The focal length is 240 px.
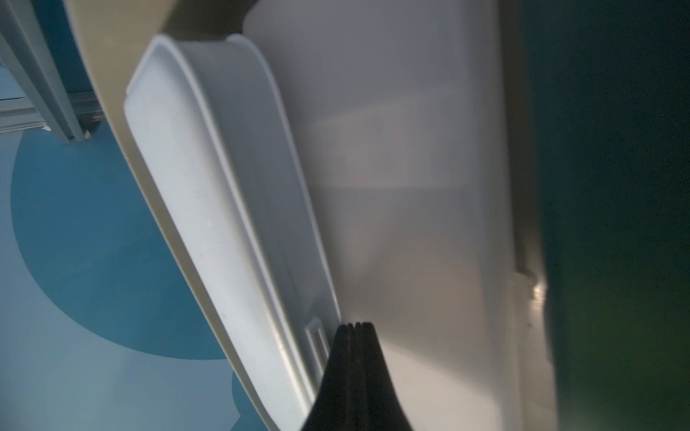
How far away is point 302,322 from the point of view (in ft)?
0.298

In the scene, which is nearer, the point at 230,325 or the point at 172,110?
the point at 172,110

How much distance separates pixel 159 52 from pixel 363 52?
53mm

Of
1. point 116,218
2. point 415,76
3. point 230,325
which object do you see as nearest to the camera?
point 415,76

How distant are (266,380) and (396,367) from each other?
72mm

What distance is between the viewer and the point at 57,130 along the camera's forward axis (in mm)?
369

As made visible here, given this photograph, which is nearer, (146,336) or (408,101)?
(408,101)

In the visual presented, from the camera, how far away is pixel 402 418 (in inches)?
2.43

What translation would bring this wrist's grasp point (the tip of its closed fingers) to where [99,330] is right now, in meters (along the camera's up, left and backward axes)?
(-0.148, 0.432, -0.329)

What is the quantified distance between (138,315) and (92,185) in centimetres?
23.2

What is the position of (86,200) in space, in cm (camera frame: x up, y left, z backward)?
(1.2, 44.1, -41.4)

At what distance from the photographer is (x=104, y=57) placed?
0.312 feet

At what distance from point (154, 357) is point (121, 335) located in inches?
2.76

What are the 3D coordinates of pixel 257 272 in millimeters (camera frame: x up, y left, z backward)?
(-20, 29, -81)

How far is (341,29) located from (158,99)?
0.057 m

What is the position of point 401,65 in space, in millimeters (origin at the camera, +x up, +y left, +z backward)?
(34, -15, -62)

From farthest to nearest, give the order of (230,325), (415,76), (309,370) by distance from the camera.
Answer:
(230,325) → (309,370) → (415,76)

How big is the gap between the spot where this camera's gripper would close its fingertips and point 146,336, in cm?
55.1

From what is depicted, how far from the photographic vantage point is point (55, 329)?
1.294 feet

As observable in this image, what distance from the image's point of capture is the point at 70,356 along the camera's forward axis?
404 millimetres

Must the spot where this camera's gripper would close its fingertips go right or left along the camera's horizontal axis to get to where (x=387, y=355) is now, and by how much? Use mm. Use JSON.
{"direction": "right", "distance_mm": 21}

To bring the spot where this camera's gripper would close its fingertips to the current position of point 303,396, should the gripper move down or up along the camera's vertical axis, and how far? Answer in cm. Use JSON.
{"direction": "down", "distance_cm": 2.0}

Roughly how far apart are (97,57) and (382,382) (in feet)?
0.495

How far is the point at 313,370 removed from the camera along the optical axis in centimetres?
9.3

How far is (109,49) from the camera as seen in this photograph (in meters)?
0.093

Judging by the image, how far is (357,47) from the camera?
2.61 inches

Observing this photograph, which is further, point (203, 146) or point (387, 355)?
point (387, 355)
